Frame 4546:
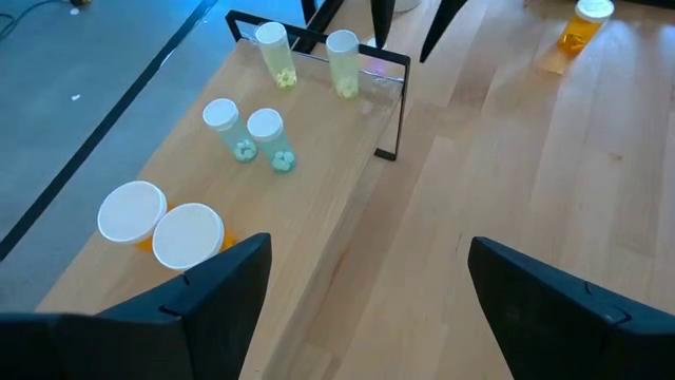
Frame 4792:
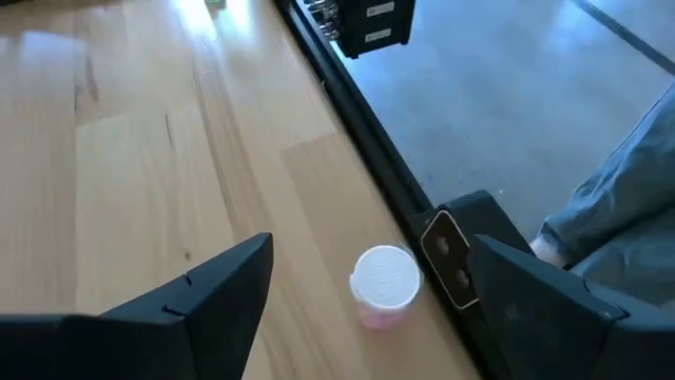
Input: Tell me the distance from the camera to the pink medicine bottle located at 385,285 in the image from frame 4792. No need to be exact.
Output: 13 centimeters
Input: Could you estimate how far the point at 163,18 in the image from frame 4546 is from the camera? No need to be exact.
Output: 193 centimeters
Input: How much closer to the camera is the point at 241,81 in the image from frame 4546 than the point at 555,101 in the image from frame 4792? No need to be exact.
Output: 100 centimeters
